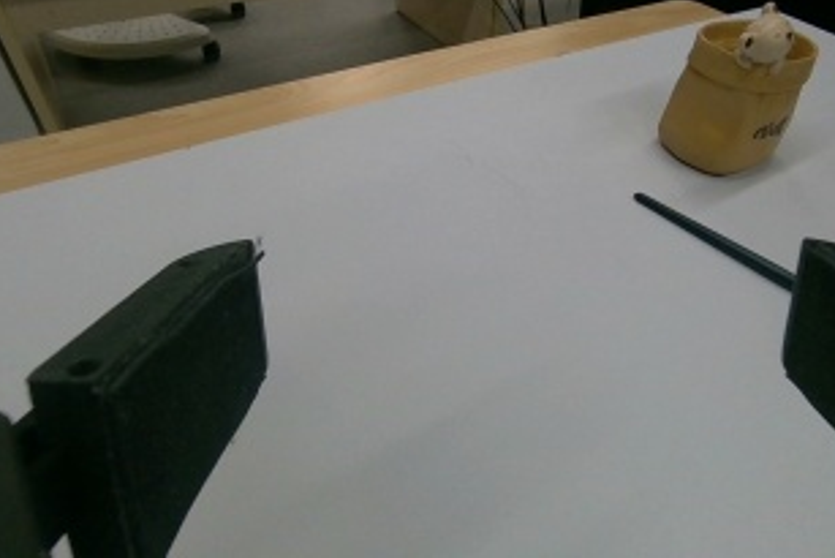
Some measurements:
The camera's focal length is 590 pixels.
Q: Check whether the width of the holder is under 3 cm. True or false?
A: false
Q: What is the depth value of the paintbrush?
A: 32.9 cm
